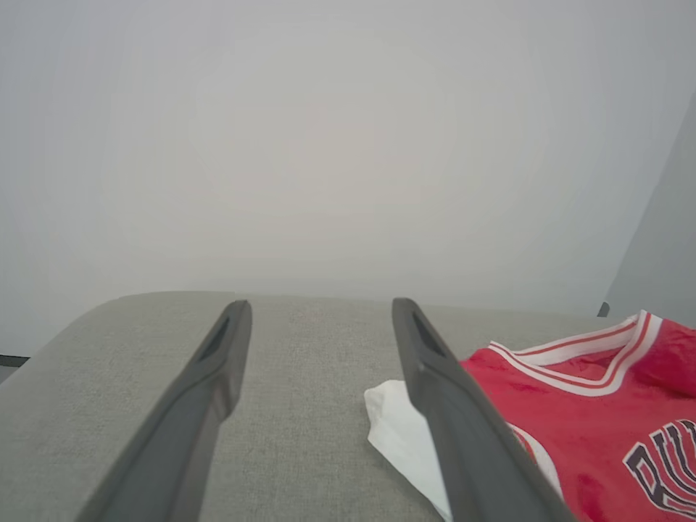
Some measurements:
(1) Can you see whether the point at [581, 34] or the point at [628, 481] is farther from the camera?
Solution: The point at [581, 34]
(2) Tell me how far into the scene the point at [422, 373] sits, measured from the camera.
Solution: Roughly 7.9 centimetres
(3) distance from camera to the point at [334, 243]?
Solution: Roughly 68.2 centimetres
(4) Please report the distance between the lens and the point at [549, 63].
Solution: Roughly 57.2 centimetres
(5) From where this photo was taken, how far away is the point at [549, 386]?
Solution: Roughly 31.3 centimetres
